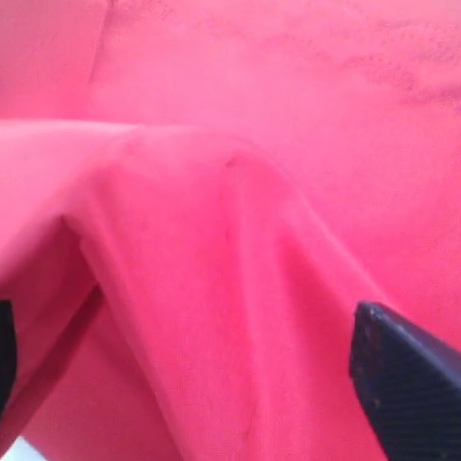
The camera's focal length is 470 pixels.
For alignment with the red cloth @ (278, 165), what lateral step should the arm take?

4.3 centimeters right or so.

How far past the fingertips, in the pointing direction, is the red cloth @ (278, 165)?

11.1 centimeters from the fingertips.

